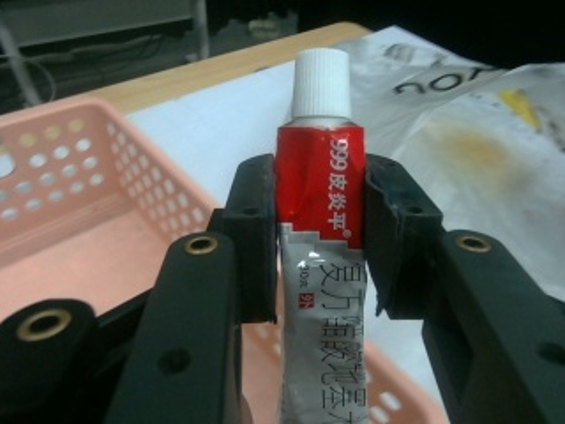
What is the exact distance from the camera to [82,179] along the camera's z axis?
0.288 metres

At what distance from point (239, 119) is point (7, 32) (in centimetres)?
137.2

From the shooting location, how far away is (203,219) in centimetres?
21.5

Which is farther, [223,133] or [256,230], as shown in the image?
[223,133]

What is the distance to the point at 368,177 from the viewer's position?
94 millimetres

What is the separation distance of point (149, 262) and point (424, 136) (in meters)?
0.297

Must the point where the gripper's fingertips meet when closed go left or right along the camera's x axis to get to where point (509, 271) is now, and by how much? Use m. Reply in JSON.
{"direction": "right", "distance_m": 0.032}

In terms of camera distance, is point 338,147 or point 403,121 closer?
point 338,147

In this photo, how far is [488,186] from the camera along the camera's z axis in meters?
0.352

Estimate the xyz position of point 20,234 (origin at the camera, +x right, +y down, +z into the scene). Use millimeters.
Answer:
(-186, 16, 277)

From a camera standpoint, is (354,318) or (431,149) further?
(431,149)

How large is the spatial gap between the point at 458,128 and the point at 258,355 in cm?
33.5

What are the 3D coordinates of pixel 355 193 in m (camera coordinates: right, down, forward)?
(0.018, -0.005, 0.094)

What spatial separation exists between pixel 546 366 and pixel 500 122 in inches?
18.20

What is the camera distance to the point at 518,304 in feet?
0.192

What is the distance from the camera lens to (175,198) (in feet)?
0.763

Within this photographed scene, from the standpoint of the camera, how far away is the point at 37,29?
139.9 cm

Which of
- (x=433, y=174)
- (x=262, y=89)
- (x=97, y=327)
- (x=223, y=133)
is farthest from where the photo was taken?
(x=262, y=89)

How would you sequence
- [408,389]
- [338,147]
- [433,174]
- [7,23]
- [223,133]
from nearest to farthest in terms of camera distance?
1. [338,147]
2. [408,389]
3. [433,174]
4. [223,133]
5. [7,23]

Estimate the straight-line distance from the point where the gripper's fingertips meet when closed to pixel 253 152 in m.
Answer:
0.266

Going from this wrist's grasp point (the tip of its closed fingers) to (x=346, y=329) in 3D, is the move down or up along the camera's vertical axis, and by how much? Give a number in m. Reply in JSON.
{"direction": "down", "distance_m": 0.035}

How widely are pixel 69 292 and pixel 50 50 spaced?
1.585 meters

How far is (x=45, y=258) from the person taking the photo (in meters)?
0.269

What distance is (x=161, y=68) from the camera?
1787 millimetres

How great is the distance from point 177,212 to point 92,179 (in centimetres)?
9.7

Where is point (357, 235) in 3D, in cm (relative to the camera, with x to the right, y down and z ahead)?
(1.9, 0.6, 9.7)

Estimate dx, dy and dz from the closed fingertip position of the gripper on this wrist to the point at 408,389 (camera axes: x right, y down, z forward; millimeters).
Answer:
(40, 73, 37)
